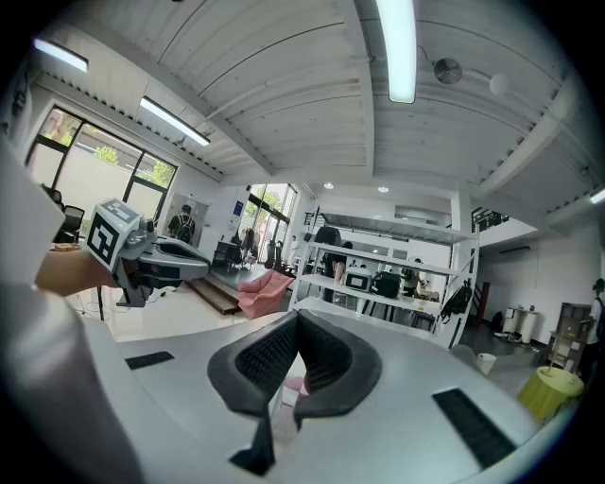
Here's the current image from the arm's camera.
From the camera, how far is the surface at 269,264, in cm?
About 378.1 centimetres.

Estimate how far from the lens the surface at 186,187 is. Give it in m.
About 2.919 metres.

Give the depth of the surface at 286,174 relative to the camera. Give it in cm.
About 275.9 centimetres.

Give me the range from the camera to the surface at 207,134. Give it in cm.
About 196.7 centimetres.

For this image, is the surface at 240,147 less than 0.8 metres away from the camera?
Nope.

